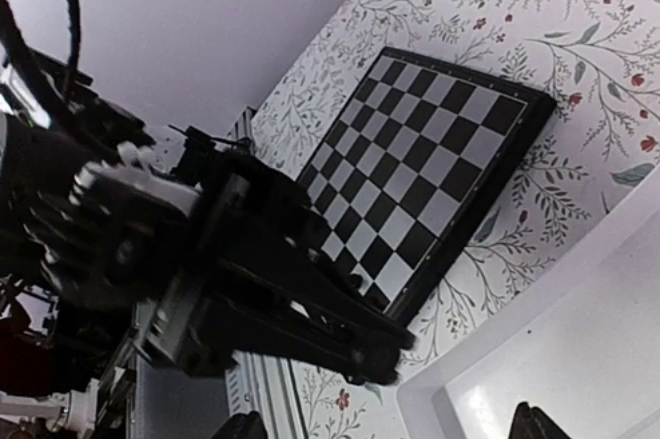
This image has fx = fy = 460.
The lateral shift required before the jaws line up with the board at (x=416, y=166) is 1.4 in right.
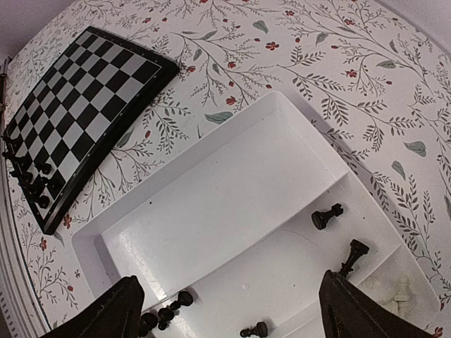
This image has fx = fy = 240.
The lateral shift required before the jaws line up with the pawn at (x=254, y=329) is 0.9 in right.
